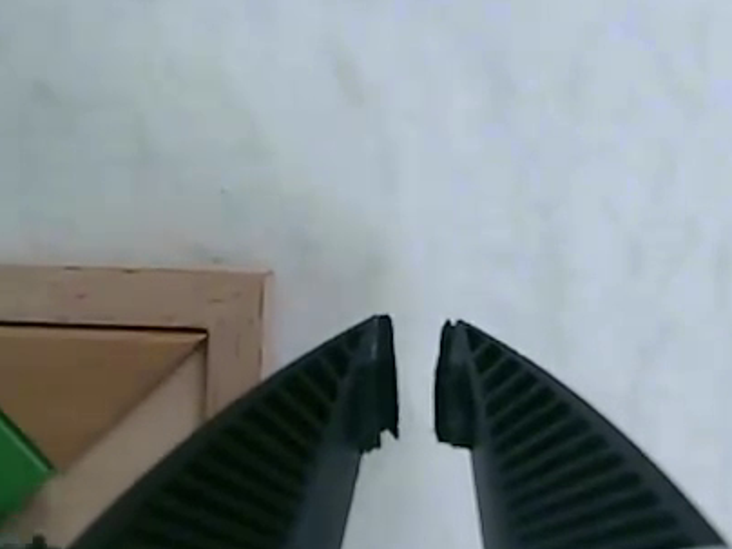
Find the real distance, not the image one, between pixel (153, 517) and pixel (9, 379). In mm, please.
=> 73
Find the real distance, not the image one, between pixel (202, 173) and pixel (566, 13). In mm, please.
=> 73
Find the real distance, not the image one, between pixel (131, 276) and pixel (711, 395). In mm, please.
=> 107
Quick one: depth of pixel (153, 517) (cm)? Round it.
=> 9
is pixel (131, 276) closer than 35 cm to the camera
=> Yes.
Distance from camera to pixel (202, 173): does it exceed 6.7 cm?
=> Yes.
